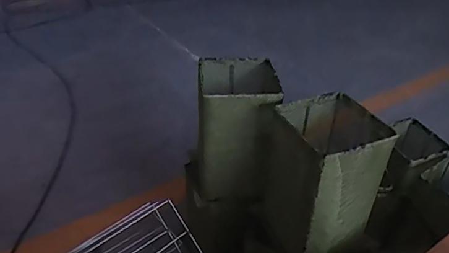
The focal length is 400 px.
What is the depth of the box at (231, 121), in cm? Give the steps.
Endpoints: (240, 58), (239, 194)
Physical size ≈ 27.0 cm
Apparent size = √((240 − 239)² + (194 − 58)²) = 136 px
Depth = focal length × physical size ÷ apparent size = 400 × 27.0 ÷ 136 = 79.4 cm
